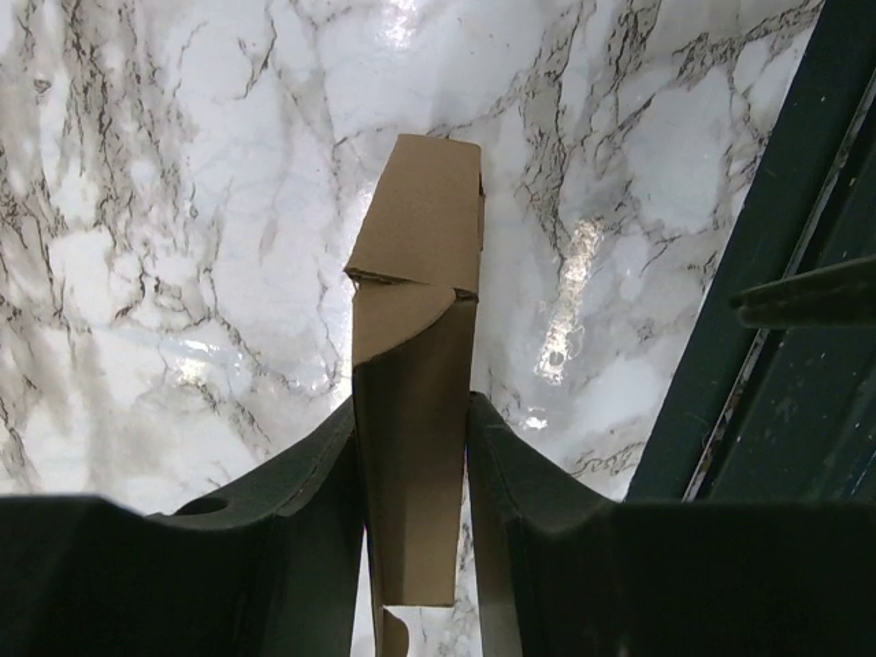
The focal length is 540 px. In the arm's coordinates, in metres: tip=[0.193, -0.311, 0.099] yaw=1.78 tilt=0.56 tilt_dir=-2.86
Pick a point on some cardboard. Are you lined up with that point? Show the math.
Cardboard: at (415, 260)
Where the gripper would land: (418, 402)
Gap right in the picture ~ 0.003 m
Gap up in the picture ~ 0.044 m
Picture right, in the arm's axes = (cos(yaw), sin(yaw)) = (cos(1.78), sin(1.78)) = (-0.208, 0.978)
Picture up, in the arm's axes = (-sin(yaw), cos(yaw)) = (-0.978, -0.208)
Move = gap right * picture right + gap up * picture up = 0.003 * (-0.208, 0.978) + 0.044 * (-0.978, -0.208) = (-0.044, -0.006) m
Target = tip + move = (0.193, -0.311) + (-0.044, -0.006) = (0.149, -0.317) m
Distance to move = sqrt((-0.044)**2 + (-0.006)**2) = 0.044 m
Lined up (within 0.02 m)? 0.044 >= 0.02, so no
